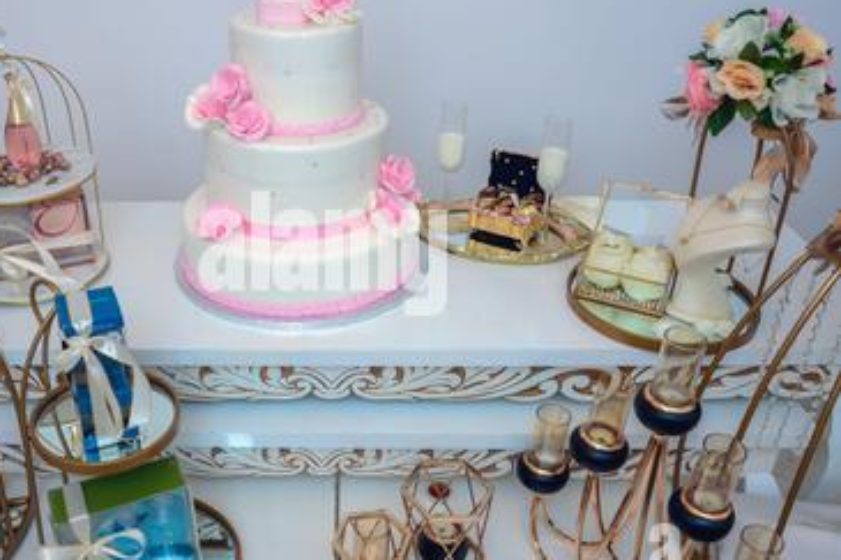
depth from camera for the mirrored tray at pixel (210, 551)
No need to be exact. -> 157cm
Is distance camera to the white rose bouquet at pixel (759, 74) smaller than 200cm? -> Yes
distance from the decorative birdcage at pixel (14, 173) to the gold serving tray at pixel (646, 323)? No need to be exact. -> 93cm
